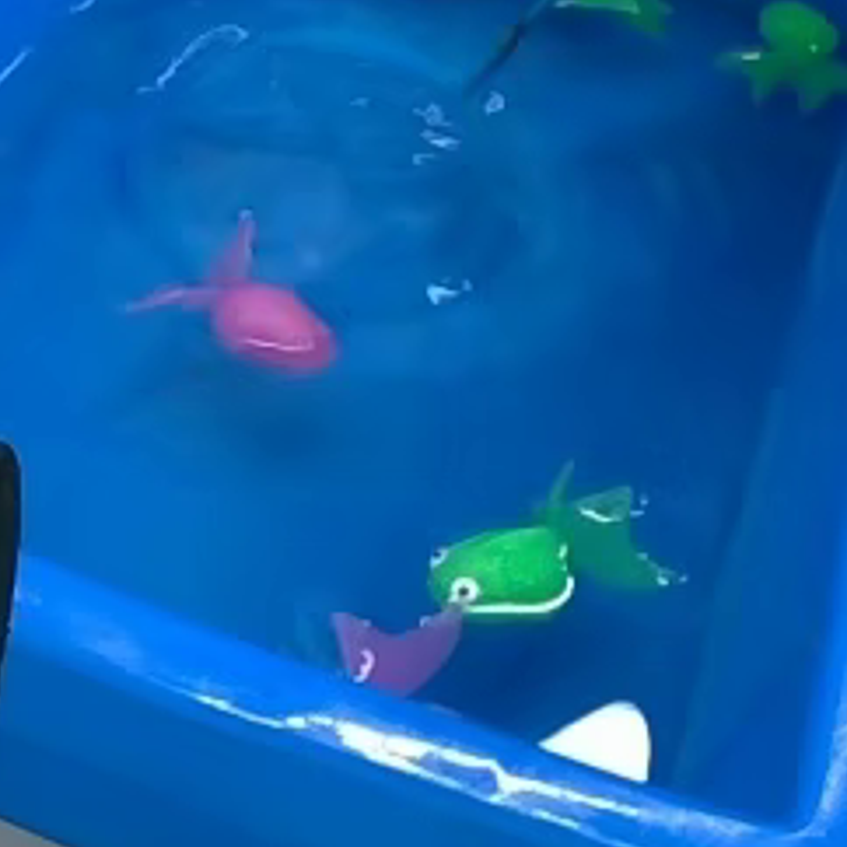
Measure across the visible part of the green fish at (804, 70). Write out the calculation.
True size ≈ 2.5 cm
Edges: (760, 27), (830, 96)
Size in pixels = √((830 - 760)² + (96 - 27)²) = 98 px
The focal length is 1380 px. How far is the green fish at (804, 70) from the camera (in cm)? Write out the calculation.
Depth = focal length · true size / size in pixels = 1380 · 2.5 / 98 = 35.2 cm
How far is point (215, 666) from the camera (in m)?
0.140
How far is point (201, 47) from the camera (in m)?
0.305
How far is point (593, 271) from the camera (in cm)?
27.6
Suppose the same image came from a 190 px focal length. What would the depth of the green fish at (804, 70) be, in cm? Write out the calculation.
Depth = focal length · true size / size in pixels = 190 · 2.5 / 98 = 4.8 cm
